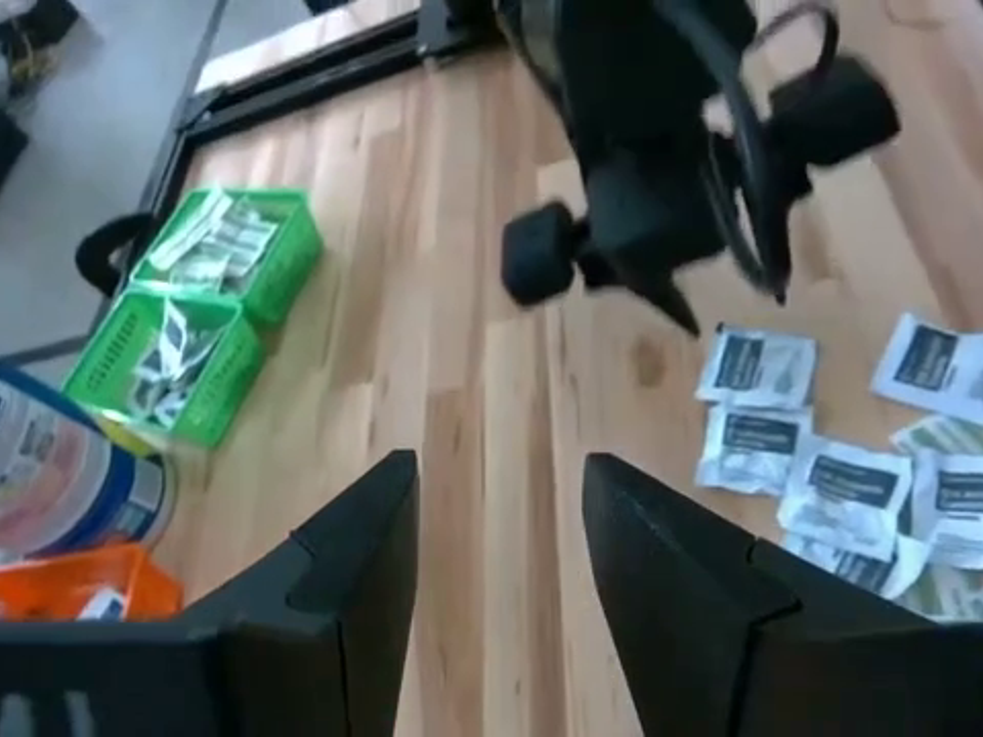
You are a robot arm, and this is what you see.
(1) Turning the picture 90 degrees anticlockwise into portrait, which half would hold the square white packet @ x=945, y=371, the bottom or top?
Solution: top
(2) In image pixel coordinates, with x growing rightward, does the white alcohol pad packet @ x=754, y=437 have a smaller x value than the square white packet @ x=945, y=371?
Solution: yes
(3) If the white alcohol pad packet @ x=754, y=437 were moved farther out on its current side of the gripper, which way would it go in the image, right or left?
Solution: right
